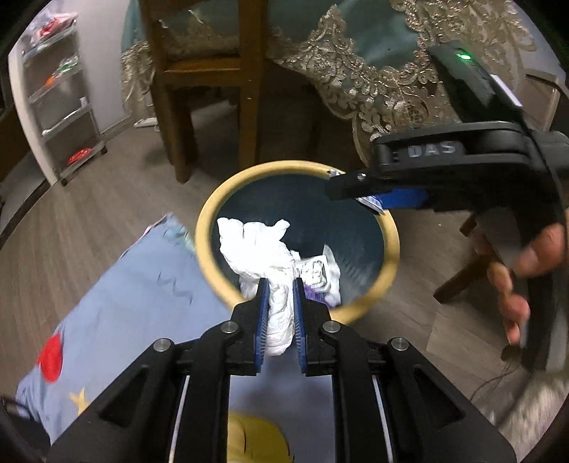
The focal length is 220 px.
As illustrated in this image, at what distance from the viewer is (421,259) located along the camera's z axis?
0.545 metres

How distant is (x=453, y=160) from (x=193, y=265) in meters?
0.270

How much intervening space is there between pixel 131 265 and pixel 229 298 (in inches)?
6.05

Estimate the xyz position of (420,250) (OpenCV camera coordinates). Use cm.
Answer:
(41.6, 5.4, 56.4)

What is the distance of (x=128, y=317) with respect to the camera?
199 mm

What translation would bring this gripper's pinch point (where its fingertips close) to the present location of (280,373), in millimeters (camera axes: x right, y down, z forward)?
(-1, 101, 51)

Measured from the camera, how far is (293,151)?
33.36 inches

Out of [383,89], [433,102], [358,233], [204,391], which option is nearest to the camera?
[204,391]

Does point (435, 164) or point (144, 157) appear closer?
point (435, 164)

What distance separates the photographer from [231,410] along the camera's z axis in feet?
0.504

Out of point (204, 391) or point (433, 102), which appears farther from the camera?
point (433, 102)

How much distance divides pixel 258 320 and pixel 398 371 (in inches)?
2.28

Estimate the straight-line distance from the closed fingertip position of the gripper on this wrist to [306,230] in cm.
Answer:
32.1

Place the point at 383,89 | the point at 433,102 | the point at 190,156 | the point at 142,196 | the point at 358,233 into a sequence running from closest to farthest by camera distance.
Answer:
1. the point at 433,102
2. the point at 383,89
3. the point at 358,233
4. the point at 142,196
5. the point at 190,156

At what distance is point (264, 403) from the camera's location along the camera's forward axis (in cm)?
16.0

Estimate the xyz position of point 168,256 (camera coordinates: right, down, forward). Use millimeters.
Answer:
(-146, 30, 253)

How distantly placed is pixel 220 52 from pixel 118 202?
61.9cm

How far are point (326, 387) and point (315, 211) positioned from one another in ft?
0.971

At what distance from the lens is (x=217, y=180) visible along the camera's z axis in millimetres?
710

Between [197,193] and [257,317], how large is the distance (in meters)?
0.660

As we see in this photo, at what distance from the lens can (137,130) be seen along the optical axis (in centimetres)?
100.2

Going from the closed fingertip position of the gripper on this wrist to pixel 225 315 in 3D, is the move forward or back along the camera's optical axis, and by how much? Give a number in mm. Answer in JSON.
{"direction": "forward", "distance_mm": 85}

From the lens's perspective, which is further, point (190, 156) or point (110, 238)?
point (190, 156)

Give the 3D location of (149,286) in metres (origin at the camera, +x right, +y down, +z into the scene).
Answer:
(-0.159, 0.064, 0.223)

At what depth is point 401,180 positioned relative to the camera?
89mm

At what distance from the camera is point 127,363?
167 mm

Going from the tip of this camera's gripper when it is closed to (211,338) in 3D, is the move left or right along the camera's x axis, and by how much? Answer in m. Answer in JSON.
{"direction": "left", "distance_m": 0.025}
